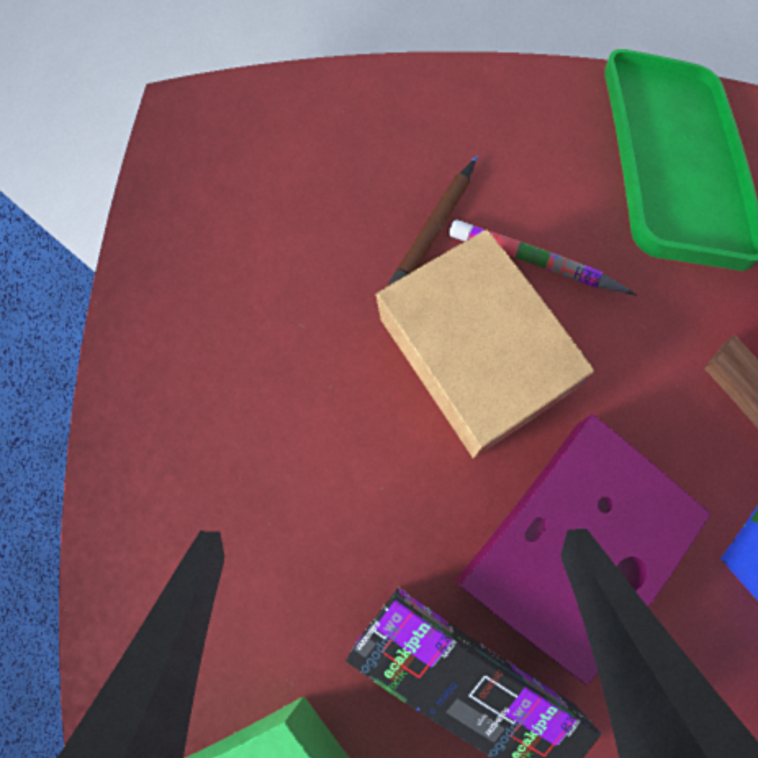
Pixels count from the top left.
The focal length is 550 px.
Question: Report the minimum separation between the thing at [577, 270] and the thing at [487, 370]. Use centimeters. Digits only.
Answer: 0.8

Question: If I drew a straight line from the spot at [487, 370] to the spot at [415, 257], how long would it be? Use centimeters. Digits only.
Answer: 8.8

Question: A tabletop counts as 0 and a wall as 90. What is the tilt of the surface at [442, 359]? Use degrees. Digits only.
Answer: 0

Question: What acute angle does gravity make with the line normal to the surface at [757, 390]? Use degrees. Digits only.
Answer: 0

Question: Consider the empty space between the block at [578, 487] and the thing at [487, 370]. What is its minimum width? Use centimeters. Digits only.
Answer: 1.6

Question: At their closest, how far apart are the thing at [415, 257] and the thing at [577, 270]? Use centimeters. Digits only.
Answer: 0.5

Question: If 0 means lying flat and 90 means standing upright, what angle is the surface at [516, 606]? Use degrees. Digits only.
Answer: 0

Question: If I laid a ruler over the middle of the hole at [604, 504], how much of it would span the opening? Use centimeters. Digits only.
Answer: 0.8

